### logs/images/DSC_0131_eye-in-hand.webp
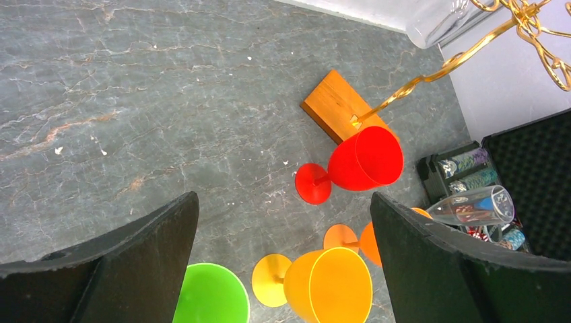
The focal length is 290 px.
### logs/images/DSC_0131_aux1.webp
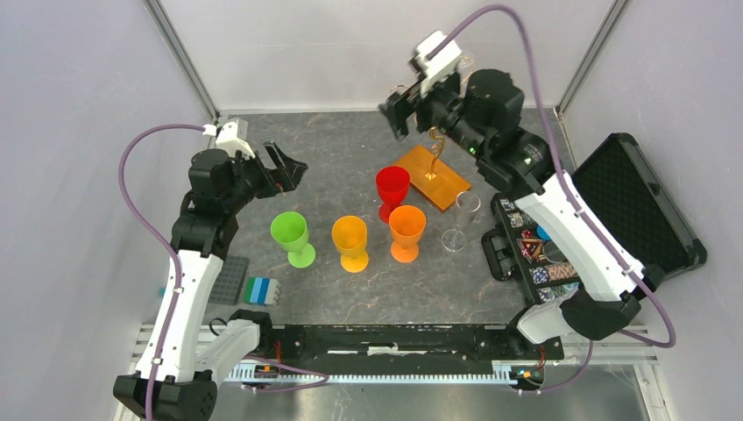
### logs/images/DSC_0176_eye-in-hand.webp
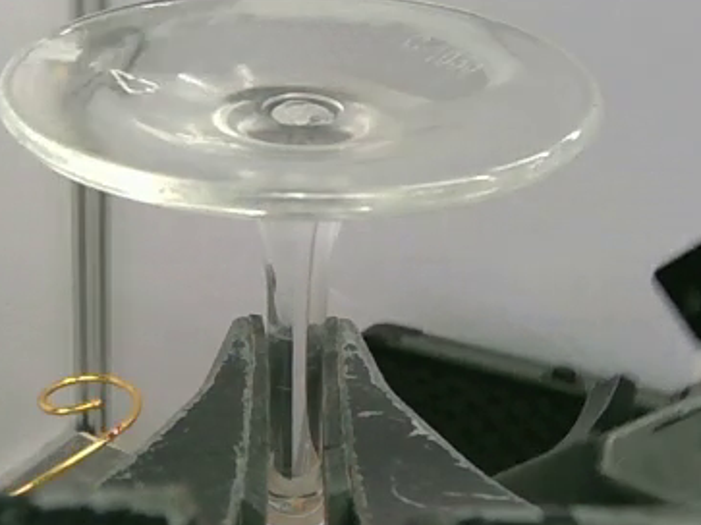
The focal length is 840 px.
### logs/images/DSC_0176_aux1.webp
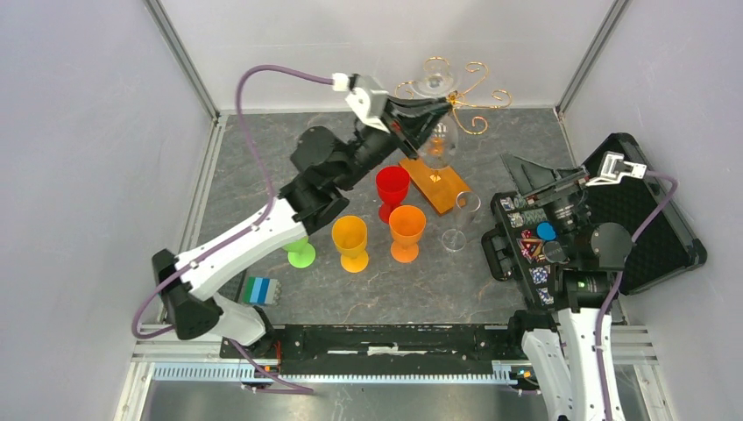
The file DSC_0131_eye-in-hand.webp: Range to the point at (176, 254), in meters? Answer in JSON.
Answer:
{"result_m": 0.117}
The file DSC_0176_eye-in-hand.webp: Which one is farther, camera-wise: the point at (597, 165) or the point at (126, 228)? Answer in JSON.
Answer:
{"result": "point at (126, 228)"}
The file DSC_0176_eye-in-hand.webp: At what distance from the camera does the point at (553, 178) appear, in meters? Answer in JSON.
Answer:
{"result_m": 0.655}
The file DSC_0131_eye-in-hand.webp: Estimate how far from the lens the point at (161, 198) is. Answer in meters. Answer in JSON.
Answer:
{"result_m": 0.394}
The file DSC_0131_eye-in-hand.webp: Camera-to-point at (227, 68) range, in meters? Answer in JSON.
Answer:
{"result_m": 0.499}
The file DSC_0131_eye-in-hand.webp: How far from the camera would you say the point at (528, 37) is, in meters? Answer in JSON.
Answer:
{"result_m": 0.335}
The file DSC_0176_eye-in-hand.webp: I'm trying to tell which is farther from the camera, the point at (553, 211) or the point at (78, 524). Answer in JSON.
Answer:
{"result": "point at (553, 211)"}
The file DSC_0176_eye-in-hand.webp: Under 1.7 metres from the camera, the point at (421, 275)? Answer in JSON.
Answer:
{"result": true}
